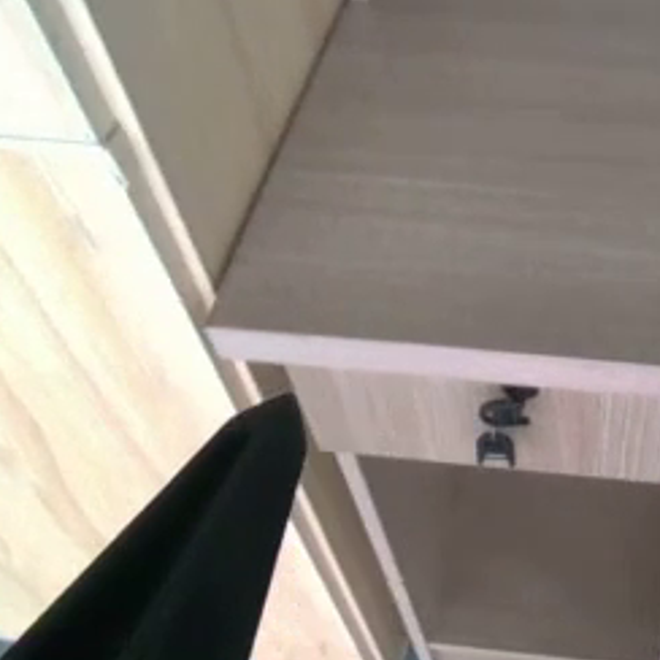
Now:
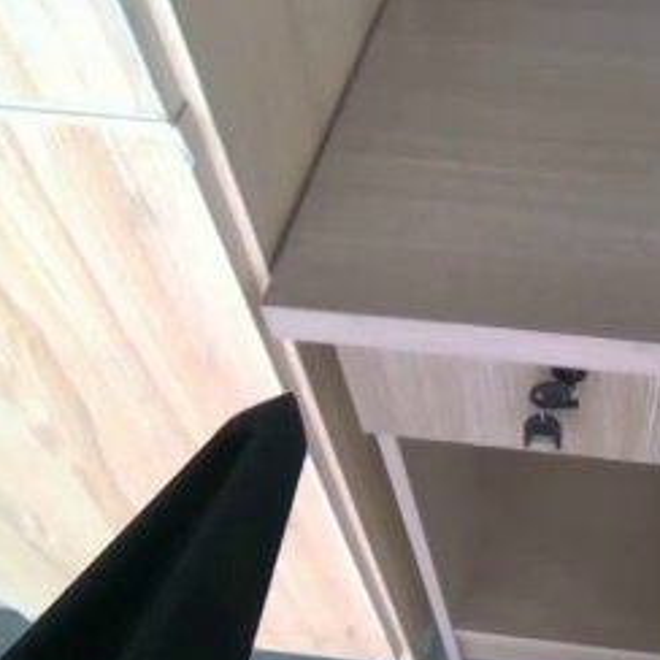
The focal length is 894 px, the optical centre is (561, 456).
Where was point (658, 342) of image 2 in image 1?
[606, 359]
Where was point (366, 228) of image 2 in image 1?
[313, 246]
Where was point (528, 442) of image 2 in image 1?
[482, 459]
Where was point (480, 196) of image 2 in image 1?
[429, 212]
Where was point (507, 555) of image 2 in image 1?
[481, 568]
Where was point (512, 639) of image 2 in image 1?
[487, 652]
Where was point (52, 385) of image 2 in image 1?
[4, 407]
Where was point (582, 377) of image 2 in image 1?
[533, 395]
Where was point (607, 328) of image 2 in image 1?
[554, 346]
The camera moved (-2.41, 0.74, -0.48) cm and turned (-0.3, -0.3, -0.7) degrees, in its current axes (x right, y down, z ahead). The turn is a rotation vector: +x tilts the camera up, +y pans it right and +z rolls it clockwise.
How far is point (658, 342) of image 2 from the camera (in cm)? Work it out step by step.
Same point in image 1: (606, 359)
Lens distortion: small
Corrected for the turn = (606, 359) rotated by (0.3, 0.3, 0.7) degrees = (612, 355)
Shift in x = 612 - 658 = -46 px
Pixels from centre = 612 - 561 = 51 px
Depth = (focal length · move right - pixels from centre · move ahead) / shift = (894 · (-2.41) - 51 · (-0.48)) / (-46) = (-2154.54 - (-24.48)) / (-46) = -2130.06 / (-46) = 46.3 cm
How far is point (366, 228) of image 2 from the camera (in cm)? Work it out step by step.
Same point in image 1: (313, 246)
Lens distortion: small
Corrected for the turn = (313, 246) rotated by (0.3, 0.3, 0.7) degrees = (320, 238)
Shift in x = 320 - 366 = -46 px
Pixels from centre = 320 - 561 = -241 px
Depth = (focal length · move right - pixels from centre · move ahead) / shift = (894 · (-2.41) - (-241) · (-0.48)) / (-46) = (-2154.54 - 115.68) / (-46) = -2270.22 / (-46) = 49.4 cm
